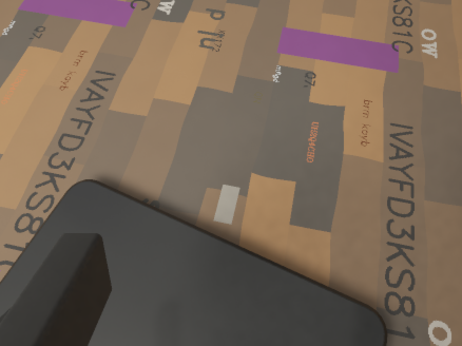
Input: am I lined up on the phone @ column 196, row 299 to within 4 cm
Output: No
Input: Relative to my fingertips, how far to the side is the spot at pixel column 203, row 281? A rough figure will do.
Output: Left: 3 cm
Input: As seen by the hand camera, should the hand move up or down to line up on the spot at pixel column 203, row 281?
Output: Down
Input: How far should I advance the hand so its fingertips are level with the phone @ column 196, row 299? A rough figure will do.
Output: 4 cm
